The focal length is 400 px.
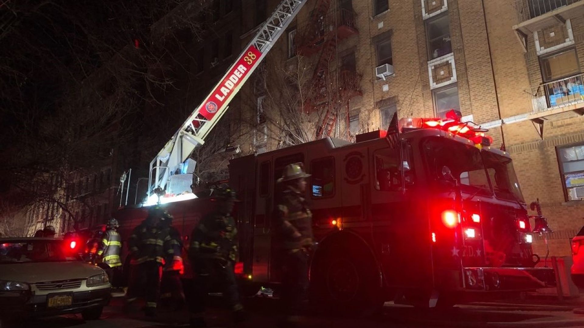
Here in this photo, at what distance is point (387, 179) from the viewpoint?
5.29m

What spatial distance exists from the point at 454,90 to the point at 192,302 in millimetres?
13590

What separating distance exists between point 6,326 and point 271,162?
438 cm

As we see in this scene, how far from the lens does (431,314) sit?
584cm

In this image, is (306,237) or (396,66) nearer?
(306,237)

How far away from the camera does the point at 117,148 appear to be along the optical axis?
1093 inches

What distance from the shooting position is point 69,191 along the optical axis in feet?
80.7

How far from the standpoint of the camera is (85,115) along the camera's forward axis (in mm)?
18828

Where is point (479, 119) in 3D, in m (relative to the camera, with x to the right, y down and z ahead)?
(6.63, -1.59, 14.16)

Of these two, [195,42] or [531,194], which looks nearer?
[531,194]

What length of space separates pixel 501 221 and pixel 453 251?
1282 mm

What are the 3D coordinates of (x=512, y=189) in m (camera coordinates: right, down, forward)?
(3.39, 0.39, 6.14)

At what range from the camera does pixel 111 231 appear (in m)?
8.34

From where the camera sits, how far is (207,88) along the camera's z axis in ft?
86.2

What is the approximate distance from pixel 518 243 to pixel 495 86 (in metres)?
9.92

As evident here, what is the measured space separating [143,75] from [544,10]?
12886 millimetres

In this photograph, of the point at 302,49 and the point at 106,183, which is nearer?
the point at 302,49

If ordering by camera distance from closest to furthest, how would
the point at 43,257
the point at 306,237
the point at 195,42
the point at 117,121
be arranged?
the point at 306,237, the point at 43,257, the point at 117,121, the point at 195,42

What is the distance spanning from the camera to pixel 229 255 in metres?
4.97

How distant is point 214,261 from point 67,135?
55.1ft

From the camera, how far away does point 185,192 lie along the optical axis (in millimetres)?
10859

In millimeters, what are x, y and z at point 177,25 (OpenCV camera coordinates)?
(-2359, -2867, 8242)

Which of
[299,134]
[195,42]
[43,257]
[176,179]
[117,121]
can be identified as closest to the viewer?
[43,257]
